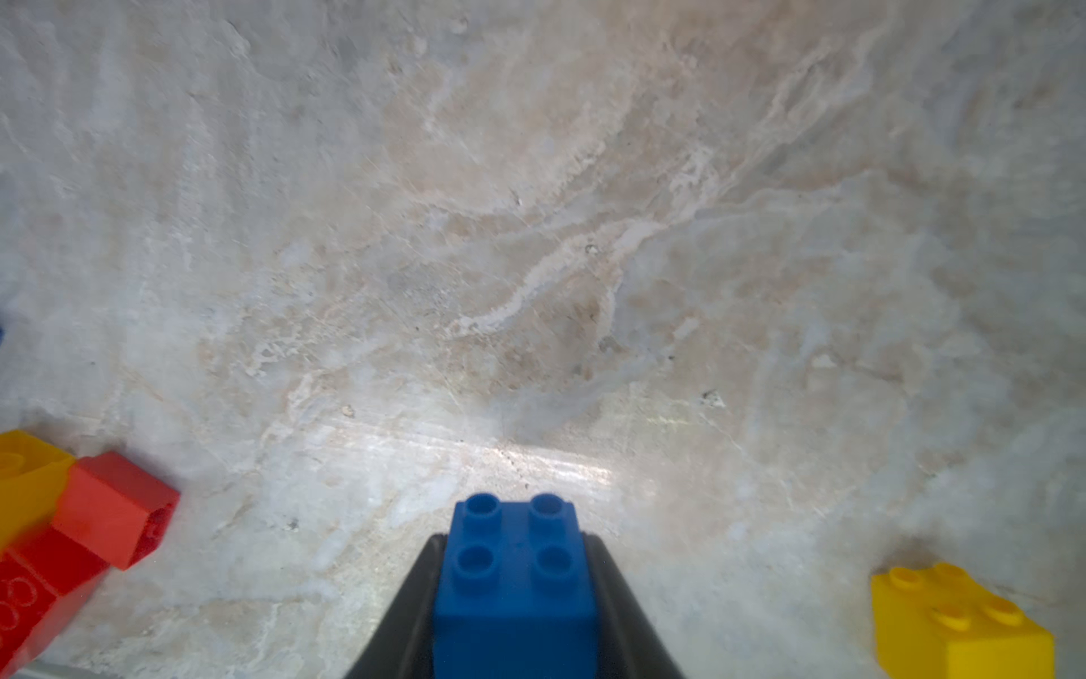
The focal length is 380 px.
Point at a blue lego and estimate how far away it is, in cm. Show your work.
Position in the image: (515, 606)
Opposite edges: (438, 586), (591, 586)
Size in pixels = 591 - 438 = 153 px
Actual size ≈ 3.0 cm
Depth = focal length · actual size / size in pixels = 380 · 3.0 / 153 = 7.5 cm
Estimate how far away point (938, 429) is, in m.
0.147
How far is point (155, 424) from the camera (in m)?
0.175
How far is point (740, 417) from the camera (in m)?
0.153
